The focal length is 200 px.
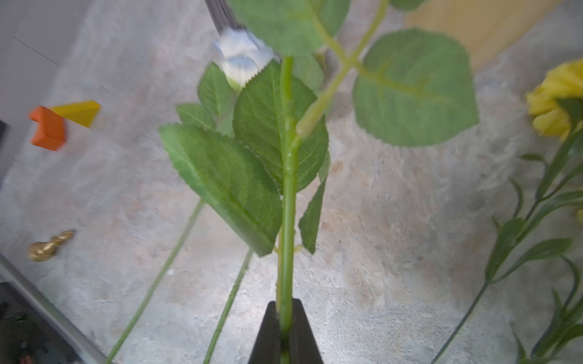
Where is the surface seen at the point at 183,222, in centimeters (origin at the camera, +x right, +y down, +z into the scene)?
(-13.6, 4.3, 27.4)

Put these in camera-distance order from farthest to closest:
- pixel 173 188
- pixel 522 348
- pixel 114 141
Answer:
1. pixel 114 141
2. pixel 173 188
3. pixel 522 348

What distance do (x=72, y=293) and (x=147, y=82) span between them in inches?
12.72

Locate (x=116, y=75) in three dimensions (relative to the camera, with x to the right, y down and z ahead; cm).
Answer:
(-29.9, -18.6, 36.2)

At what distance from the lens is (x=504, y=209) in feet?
0.62

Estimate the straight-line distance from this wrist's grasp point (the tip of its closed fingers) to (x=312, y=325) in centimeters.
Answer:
14.7

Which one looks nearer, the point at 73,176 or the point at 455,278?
the point at 455,278

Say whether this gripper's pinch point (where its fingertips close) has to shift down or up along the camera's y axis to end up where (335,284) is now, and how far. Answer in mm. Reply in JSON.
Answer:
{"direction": "down", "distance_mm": 44}

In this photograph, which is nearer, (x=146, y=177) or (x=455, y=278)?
(x=455, y=278)

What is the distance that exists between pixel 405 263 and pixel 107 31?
60.9 cm

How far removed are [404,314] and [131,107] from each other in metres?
0.46

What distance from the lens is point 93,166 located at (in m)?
0.34

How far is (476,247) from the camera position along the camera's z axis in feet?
0.62

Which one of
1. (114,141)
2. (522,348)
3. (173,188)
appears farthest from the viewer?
(114,141)

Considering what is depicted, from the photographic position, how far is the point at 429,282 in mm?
194

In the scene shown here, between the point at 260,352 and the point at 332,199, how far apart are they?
18.3 cm

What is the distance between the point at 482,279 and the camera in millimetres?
184

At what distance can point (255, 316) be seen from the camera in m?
0.23

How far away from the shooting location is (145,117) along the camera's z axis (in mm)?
326

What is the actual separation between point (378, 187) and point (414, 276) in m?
0.09

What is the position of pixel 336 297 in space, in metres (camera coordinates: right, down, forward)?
(0.054, 0.106, 0.212)

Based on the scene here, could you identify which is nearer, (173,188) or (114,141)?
(173,188)

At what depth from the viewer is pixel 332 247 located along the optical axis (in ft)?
0.73

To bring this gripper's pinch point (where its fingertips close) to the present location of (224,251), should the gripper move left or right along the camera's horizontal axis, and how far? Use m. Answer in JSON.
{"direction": "left", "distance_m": 0.075}

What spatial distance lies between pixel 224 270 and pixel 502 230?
10.78 inches

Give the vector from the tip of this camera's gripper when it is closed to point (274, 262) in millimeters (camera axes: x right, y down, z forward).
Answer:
(-13, 29, 139)

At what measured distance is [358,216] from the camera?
0.724 ft
